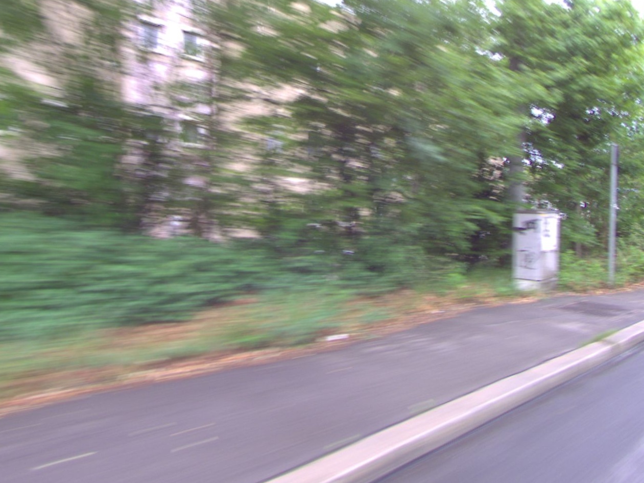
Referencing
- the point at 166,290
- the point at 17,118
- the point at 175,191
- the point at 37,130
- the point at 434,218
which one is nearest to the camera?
the point at 166,290

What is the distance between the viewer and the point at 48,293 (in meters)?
4.72

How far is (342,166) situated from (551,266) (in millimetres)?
6100

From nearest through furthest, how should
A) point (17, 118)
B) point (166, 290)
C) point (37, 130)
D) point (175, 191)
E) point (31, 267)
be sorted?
point (31, 267) < point (166, 290) < point (37, 130) < point (17, 118) < point (175, 191)

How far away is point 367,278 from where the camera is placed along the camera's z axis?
7292 mm

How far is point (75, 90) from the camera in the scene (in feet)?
21.8

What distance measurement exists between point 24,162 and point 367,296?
5.24m

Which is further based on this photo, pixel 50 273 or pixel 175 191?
pixel 175 191

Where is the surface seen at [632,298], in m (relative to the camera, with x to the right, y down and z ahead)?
(5.49, 0.96, 9.56)

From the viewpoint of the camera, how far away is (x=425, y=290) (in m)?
8.20

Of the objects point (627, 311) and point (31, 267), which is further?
point (627, 311)

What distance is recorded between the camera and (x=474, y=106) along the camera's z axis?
8112mm

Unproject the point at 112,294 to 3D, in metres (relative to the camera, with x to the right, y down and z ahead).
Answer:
(-2.19, 0.54, 5.14)

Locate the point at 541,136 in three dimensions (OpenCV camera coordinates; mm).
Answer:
(4961, -2322, 11900)

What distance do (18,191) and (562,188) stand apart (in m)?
11.1

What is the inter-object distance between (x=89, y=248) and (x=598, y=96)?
32.9ft

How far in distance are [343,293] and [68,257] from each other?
3.43m

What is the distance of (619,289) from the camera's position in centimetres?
1069

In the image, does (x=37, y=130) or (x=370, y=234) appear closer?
(x=37, y=130)

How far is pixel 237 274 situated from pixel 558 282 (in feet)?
22.0

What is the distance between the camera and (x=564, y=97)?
9.90m

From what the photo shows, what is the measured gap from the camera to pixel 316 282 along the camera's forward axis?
695 centimetres

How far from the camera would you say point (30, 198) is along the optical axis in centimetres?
779
